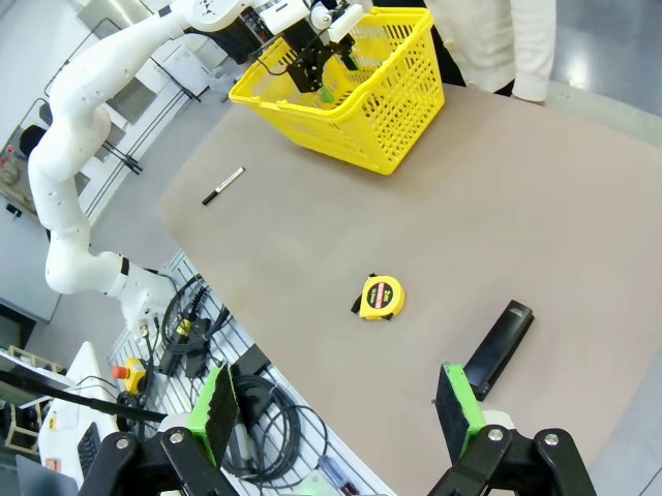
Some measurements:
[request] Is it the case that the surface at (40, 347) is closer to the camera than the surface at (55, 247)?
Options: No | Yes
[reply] No
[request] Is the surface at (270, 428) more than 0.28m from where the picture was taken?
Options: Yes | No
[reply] Yes
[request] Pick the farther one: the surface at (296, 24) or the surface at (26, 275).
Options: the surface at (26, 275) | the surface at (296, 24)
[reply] the surface at (26, 275)
